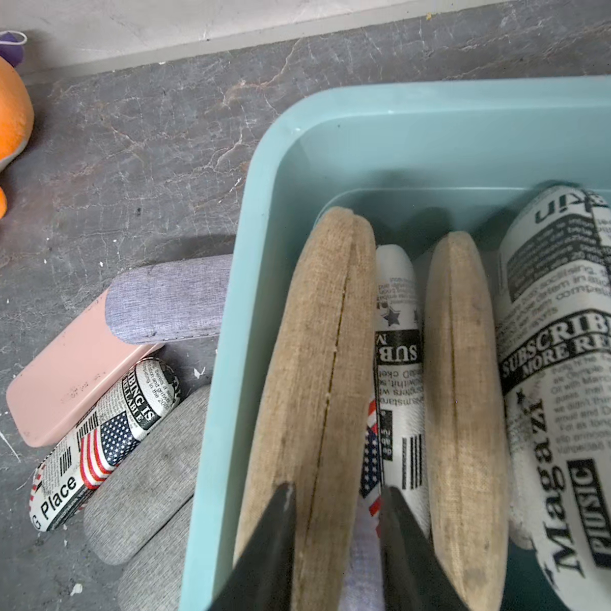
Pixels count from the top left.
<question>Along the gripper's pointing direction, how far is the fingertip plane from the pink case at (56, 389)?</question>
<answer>18.1 cm</answer>
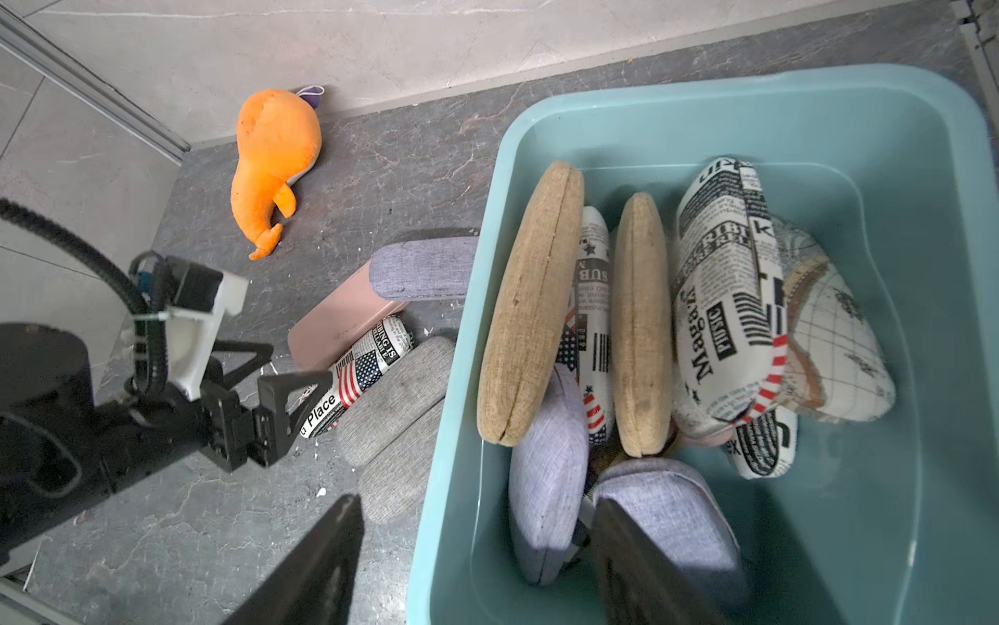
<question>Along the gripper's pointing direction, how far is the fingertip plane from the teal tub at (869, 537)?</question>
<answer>4.8 cm</answer>
